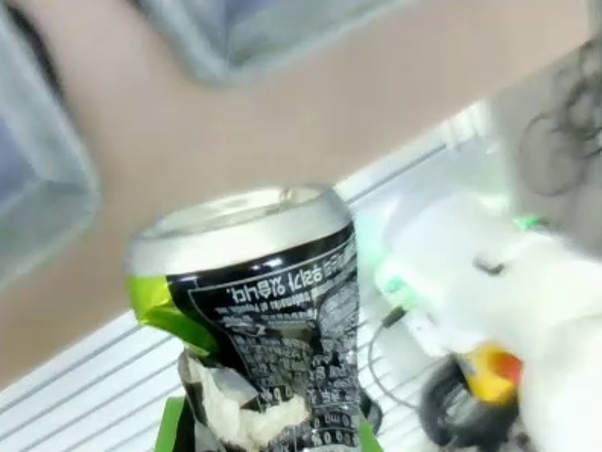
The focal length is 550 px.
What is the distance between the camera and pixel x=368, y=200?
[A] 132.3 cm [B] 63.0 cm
B

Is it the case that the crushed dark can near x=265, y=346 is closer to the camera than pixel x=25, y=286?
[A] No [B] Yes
B

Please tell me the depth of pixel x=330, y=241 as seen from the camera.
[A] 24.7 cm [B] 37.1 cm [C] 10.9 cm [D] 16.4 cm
C

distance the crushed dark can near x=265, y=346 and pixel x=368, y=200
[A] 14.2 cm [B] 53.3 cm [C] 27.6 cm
B

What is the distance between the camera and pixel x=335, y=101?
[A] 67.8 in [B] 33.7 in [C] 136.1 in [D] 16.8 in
D

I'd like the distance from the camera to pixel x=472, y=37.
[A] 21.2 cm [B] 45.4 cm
B

